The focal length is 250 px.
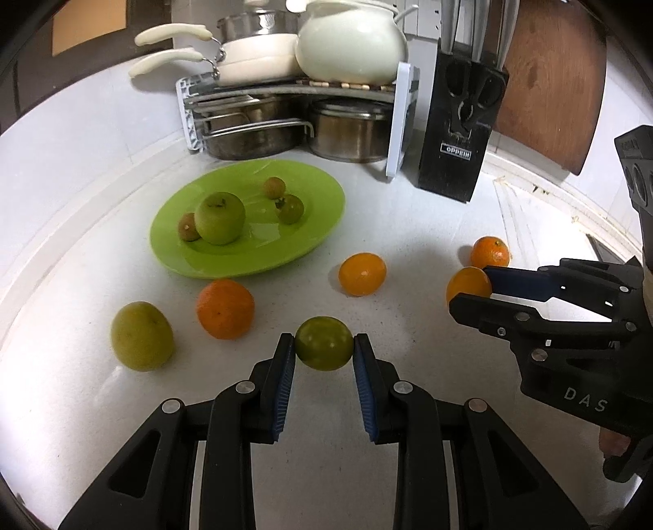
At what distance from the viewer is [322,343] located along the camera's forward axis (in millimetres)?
110

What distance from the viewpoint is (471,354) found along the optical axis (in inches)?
6.38

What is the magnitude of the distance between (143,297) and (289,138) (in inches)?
13.47

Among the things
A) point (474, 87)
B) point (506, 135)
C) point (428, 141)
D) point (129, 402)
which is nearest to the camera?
point (129, 402)

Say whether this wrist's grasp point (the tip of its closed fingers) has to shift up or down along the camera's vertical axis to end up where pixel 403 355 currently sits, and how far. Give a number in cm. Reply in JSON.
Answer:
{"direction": "down", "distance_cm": 2.1}

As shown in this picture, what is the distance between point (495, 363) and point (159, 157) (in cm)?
57.2

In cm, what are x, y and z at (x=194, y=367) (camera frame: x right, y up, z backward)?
(-9.2, -6.5, -15.3)

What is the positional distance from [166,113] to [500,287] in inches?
22.23

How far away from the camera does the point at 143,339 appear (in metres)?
0.125

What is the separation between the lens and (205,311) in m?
0.149

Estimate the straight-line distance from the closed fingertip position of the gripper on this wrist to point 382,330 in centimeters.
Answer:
6.4

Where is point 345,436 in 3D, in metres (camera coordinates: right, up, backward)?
(0.013, -0.096, -0.128)

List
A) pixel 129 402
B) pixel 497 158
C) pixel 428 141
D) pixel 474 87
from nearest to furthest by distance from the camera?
pixel 129 402 → pixel 474 87 → pixel 428 141 → pixel 497 158

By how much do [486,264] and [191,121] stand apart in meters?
0.527

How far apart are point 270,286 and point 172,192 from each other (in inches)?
10.37

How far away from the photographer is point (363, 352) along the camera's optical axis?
0.322 feet

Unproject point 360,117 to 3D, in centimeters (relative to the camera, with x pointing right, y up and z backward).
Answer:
(5.2, 22.5, -30.2)

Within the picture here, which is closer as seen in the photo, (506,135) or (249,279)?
(249,279)

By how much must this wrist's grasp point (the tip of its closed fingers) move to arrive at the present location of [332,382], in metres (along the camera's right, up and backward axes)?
(0.006, -0.034, -0.022)

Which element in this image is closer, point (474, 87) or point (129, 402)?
point (129, 402)

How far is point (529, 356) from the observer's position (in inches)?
2.73

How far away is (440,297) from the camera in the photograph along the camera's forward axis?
19.8cm

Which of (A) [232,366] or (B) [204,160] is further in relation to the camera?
(B) [204,160]

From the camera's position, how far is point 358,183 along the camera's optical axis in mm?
321

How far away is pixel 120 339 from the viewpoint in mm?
118

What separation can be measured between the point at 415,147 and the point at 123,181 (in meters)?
0.557

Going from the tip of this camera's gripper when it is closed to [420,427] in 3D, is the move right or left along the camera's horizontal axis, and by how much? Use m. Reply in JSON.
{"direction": "right", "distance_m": 0.027}
